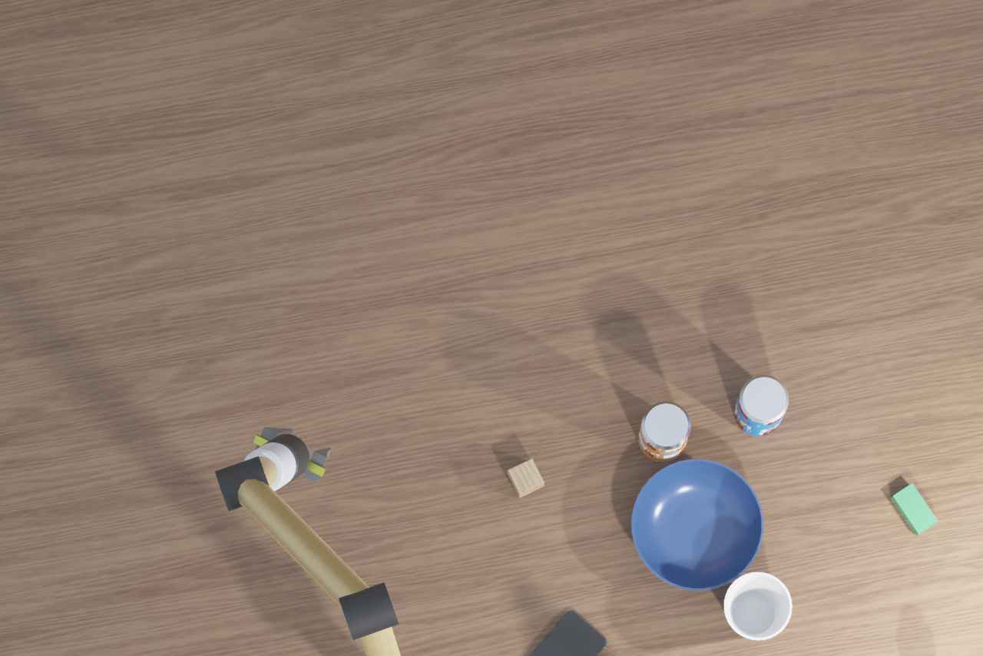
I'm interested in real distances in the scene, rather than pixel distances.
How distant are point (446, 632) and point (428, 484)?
8.05 inches

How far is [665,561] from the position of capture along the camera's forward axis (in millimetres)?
5007

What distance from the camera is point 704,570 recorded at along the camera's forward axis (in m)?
5.006

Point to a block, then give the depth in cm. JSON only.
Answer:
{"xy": [914, 509], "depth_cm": 500.7}

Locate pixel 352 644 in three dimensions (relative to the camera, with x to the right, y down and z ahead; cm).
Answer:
(-18.9, 42.9, 499.9)

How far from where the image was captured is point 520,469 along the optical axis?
197.01 inches

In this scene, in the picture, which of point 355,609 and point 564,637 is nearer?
point 355,609

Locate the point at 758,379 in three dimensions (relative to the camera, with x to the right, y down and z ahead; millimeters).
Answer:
(358, 69, 4940)

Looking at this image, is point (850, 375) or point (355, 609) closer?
point (355, 609)

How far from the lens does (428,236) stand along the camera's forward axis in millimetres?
5101

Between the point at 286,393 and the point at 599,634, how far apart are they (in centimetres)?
54.1

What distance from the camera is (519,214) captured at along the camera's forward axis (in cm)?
510.6

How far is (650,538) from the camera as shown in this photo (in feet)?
16.436

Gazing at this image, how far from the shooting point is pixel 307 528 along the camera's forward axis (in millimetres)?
4383

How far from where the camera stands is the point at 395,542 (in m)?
5.024

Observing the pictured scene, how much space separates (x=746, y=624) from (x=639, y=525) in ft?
0.650

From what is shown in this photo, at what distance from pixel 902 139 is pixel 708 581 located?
679 millimetres

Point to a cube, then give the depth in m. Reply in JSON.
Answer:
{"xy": [525, 478], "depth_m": 5.002}
